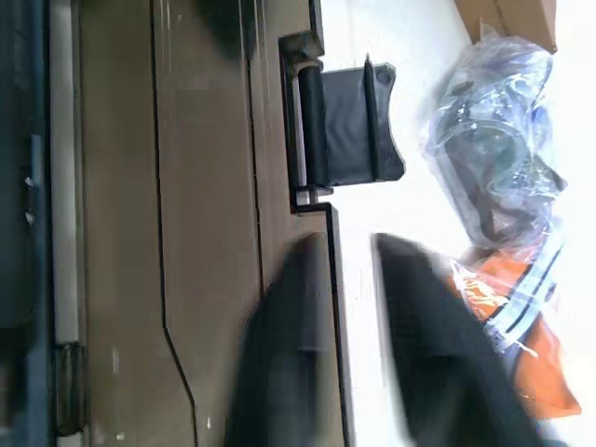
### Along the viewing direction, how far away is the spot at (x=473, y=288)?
Its depth is about 33.0 cm.

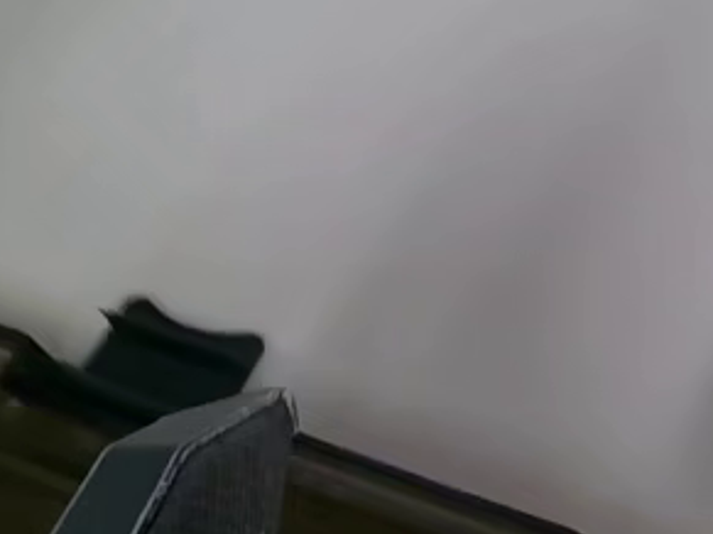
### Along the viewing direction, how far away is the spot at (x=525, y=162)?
Its depth is about 21.4 cm.

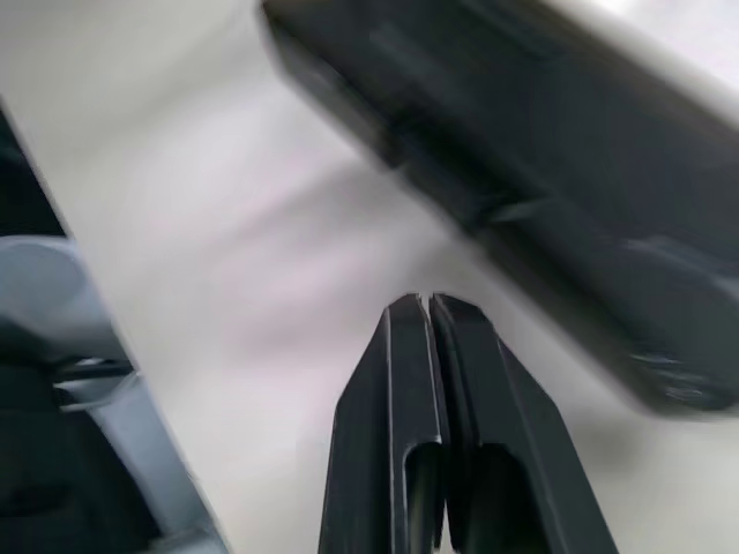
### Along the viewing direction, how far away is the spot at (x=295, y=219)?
Its depth is about 15.6 cm.

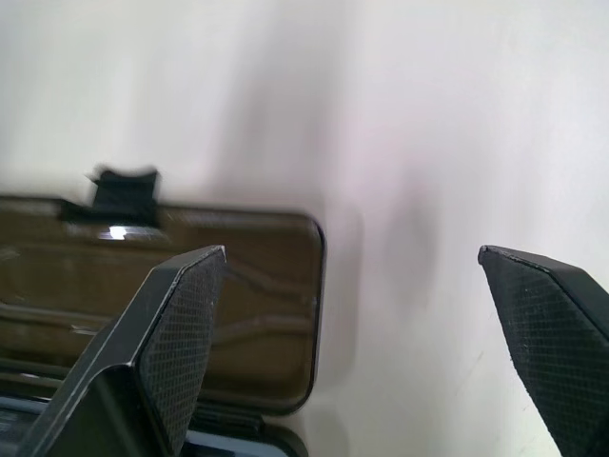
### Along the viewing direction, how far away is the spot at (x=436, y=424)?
Its depth is about 13.6 cm.

